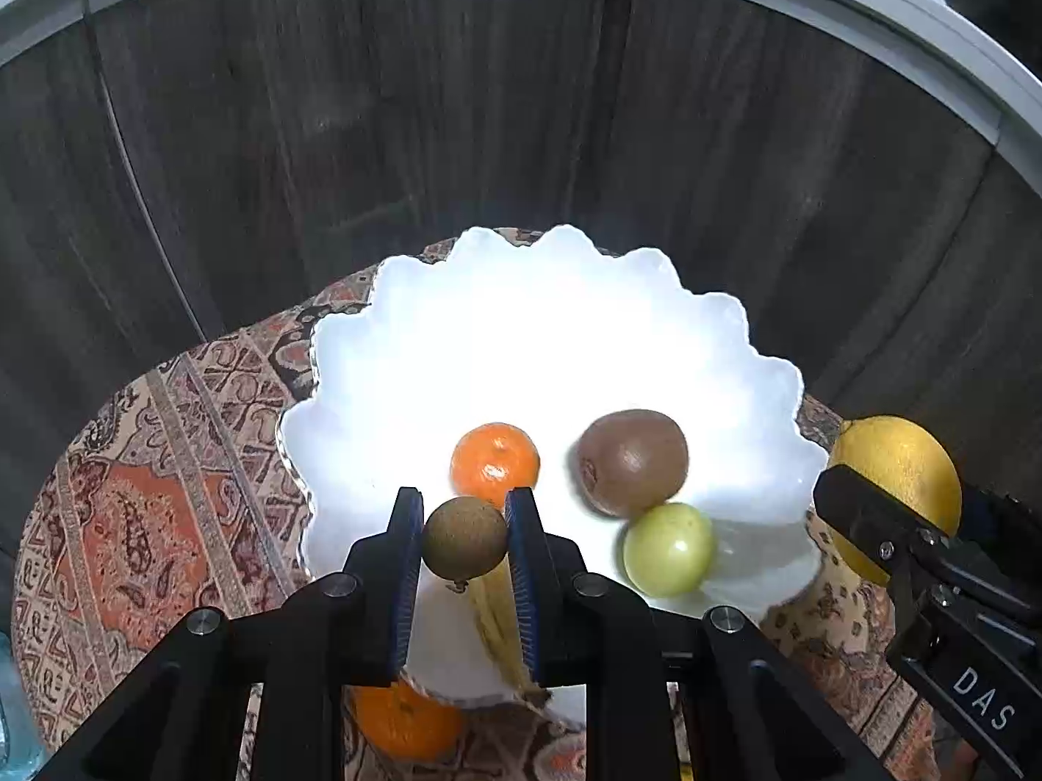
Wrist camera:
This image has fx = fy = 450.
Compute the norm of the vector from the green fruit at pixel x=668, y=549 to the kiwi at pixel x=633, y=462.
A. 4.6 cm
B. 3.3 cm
A
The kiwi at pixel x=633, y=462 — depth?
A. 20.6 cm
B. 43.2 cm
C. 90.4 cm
A
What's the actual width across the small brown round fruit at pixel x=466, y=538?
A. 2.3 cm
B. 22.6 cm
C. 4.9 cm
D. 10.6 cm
A
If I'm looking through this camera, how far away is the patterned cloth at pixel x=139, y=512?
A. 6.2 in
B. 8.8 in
B
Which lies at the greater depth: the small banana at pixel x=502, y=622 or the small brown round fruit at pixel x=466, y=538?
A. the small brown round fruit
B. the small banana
B
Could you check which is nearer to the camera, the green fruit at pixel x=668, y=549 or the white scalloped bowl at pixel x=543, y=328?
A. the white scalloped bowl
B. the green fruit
B
